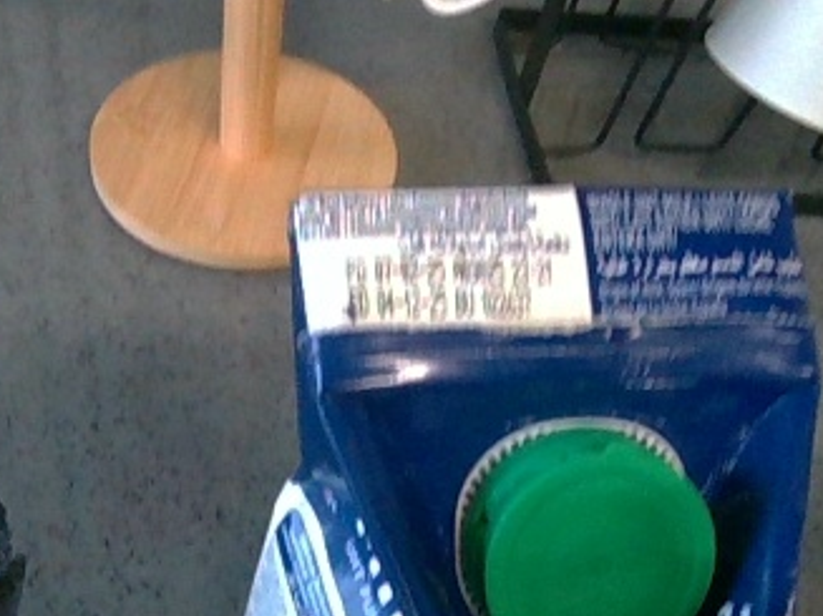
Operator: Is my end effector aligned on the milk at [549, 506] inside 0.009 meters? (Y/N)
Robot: N
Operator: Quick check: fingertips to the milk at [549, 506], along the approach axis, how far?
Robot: about 0.013 meters
